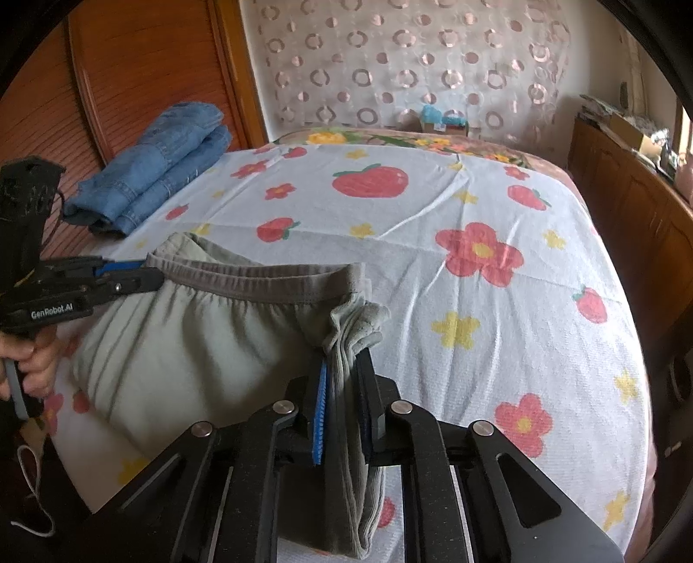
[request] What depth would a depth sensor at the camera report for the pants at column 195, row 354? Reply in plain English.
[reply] Around 12.9 cm.
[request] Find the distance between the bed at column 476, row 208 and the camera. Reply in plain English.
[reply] I'd estimate 20.9 cm.
